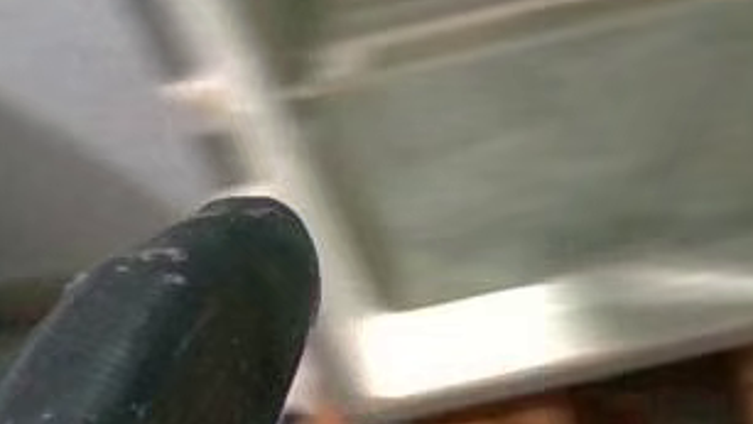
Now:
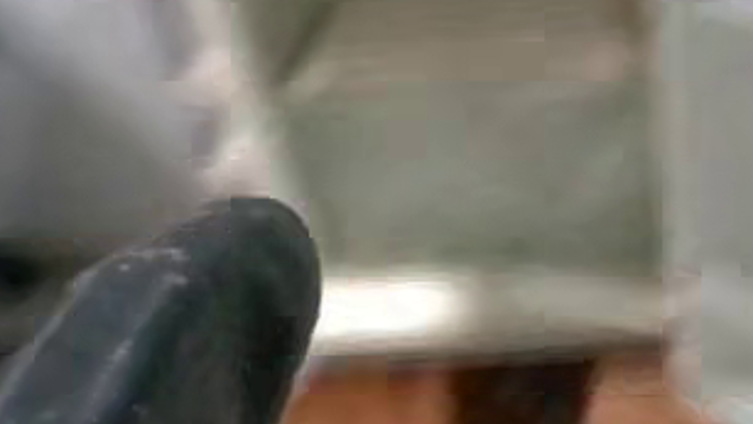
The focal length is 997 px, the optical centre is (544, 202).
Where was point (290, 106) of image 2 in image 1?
[314, 98]
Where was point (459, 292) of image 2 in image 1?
[563, 296]
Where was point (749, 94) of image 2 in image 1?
out of view
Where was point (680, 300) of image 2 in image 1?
out of view
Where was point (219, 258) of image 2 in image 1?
on the gripper
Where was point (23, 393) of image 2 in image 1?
on the gripper
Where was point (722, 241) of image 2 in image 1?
out of view
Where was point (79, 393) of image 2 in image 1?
on the gripper
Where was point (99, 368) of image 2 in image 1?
on the gripper
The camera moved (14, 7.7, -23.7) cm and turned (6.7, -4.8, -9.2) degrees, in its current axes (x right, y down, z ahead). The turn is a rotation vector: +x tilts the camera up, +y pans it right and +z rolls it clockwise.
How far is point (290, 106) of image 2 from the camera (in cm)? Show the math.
Match in image 1: (314, 98)
Lens distortion: small
Corrected for the turn = (314, 98) rotated by (-6.7, 4.8, 9.2) degrees = (411, 187)
Shift in x = 411 − 290 = 121 px
Pixels from centre = 411 − 544 = -133 px
Depth = (focal length × move right − pixels from centre × move ahead) / shift = (997 × 14 − (-133) × (-23.7)) / 121 = (13958 − 3152.1) / 121 = 10805.9 / 121 = 89.3 cm
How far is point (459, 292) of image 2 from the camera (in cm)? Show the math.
Match in image 1: (563, 296)
Lens distortion: small
Corrected for the turn = (563, 296) rotated by (-6.7, 4.8, 9.2) degrees = (623, 424)
Shift in x = 623 − 459 = 164 px
Pixels from centre = 623 − 544 = 79 px
Depth = (focal length × move right − pixels from centre × move ahead) / shift = (997 × 14 − 79 × (-23.7)) / 164 = (13958 − (-1872.3)) / 164 = 15830.3 / 164 = 96.5 cm
